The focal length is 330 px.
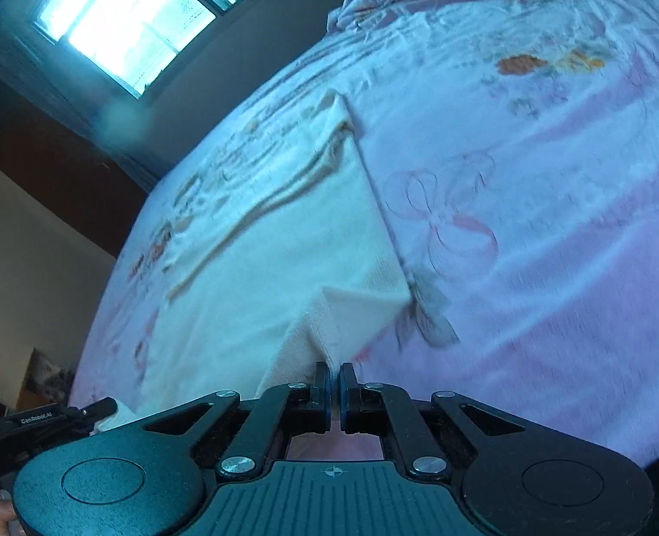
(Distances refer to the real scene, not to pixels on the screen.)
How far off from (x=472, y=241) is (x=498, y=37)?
0.373 metres

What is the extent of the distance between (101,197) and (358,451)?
2.783 metres

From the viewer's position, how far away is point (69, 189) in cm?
200.3

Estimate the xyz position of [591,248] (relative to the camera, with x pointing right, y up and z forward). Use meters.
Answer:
(0.146, 0.014, 0.139)

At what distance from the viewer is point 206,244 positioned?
0.460 m

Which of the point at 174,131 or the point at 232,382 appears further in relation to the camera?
the point at 174,131

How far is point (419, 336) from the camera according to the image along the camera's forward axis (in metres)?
0.185

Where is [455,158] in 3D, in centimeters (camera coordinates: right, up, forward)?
(10.4, 9.3, 24.8)

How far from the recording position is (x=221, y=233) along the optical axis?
44.8 cm

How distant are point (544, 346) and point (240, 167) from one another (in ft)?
1.935

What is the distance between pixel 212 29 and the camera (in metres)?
1.516

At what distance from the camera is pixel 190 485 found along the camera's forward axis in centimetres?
4.5

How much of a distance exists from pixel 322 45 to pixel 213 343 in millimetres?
1057

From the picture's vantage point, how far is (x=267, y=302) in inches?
11.66

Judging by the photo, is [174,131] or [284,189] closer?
[284,189]

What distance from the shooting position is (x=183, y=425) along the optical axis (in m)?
0.071

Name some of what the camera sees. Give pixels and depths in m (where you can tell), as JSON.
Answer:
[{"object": "window", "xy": [129, 29]}, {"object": "sweater", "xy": [264, 252], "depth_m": 0.353}]

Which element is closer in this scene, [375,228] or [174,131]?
[375,228]
